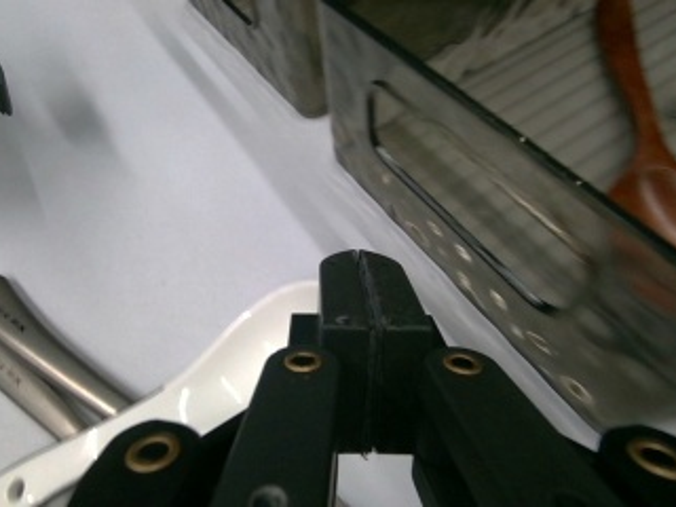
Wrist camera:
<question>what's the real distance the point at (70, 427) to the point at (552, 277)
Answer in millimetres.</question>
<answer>170mm</answer>
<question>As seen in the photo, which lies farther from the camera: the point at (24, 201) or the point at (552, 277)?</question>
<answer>The point at (24, 201)</answer>
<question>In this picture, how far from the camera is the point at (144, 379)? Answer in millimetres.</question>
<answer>157mm</answer>
